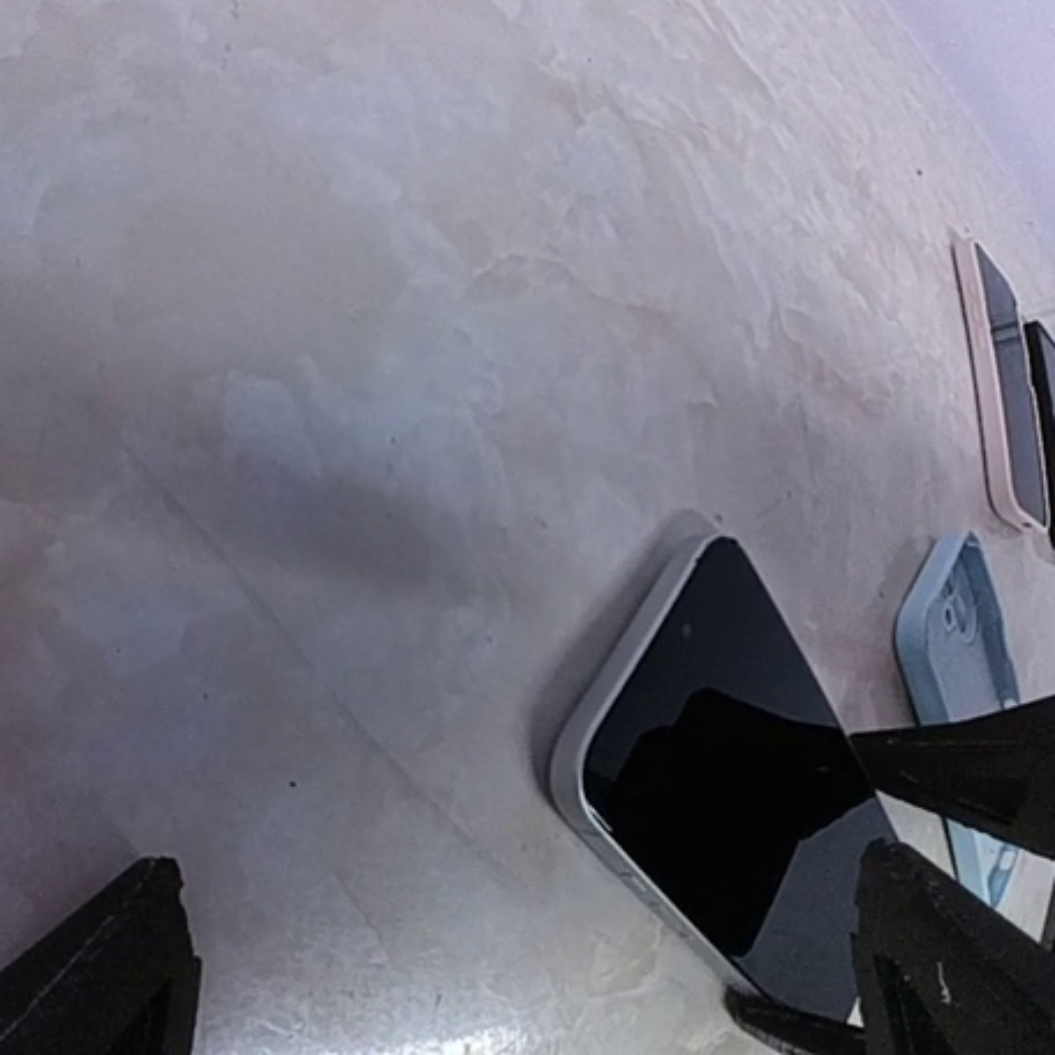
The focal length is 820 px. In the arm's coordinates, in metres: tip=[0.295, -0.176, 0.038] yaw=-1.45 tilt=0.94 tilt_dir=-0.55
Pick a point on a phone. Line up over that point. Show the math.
Phone: pixel (729, 780)
Going straight down, the gripper lands at: (384, 864)
Error right in the picture ≈ 0.079 m
Error up in the picture ≈ 0.006 m
Picture right, in the arm's axes = (cos(yaw), sin(yaw)) = (cos(-1.45), sin(-1.45)) = (0.121, -0.993)
Picture up, in the arm's axes = (-sin(yaw), cos(yaw)) = (0.993, 0.121)
Move = error right · picture right + error up · picture up = 0.079 · (0.121, -0.993) + 0.006 · (0.993, 0.121) = (0.016, -0.078) m
New position = tip + move = (0.295, -0.176) + (0.016, -0.078) = (0.311, -0.254) m
Distance to move = √(0.016² + (-0.078)²) = 0.080 m
Lined up already (within 0.02 m)? 0.080 ≥ 0.02, so no
